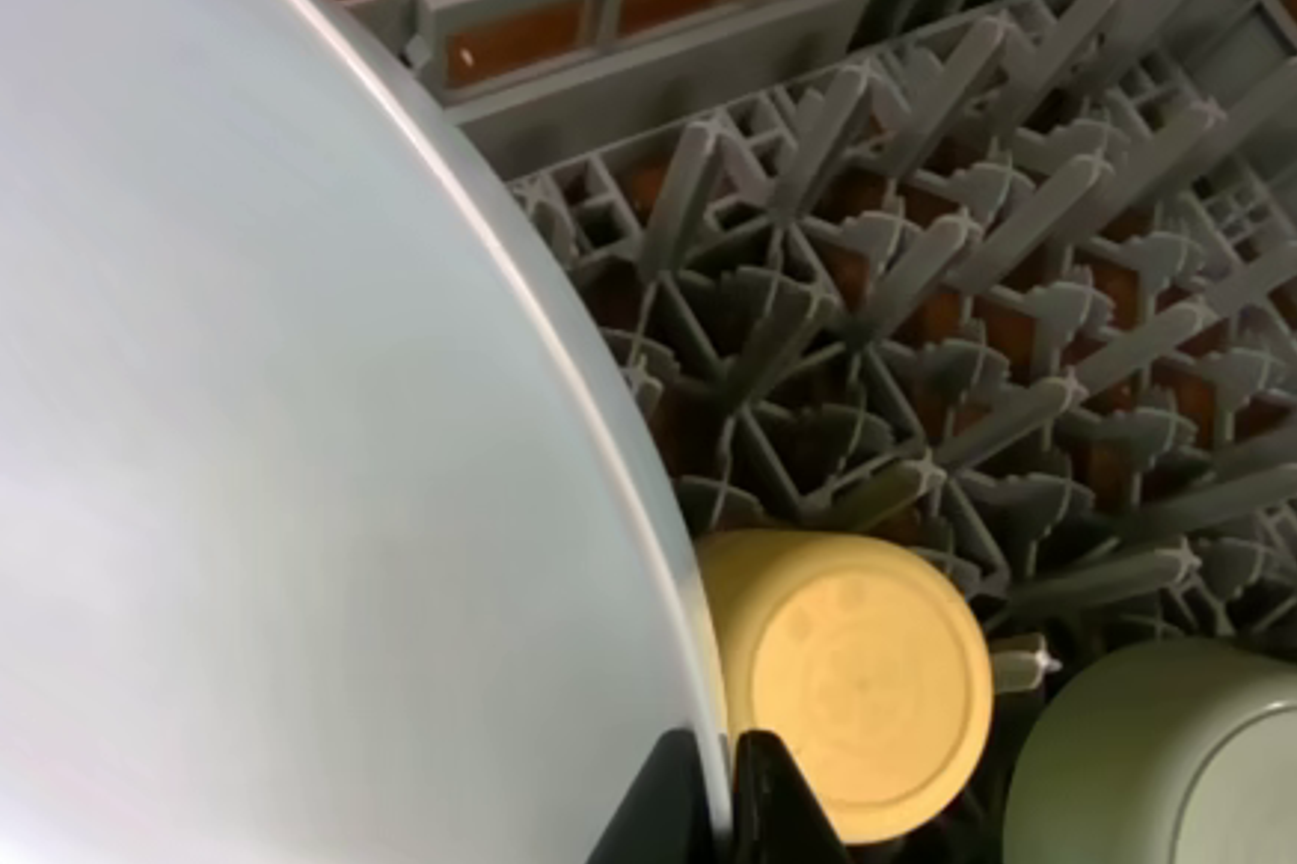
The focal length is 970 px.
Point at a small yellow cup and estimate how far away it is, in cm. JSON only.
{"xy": [856, 660], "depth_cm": 18.1}
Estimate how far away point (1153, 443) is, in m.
0.34
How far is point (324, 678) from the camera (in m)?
0.13
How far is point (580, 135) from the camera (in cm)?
31.7
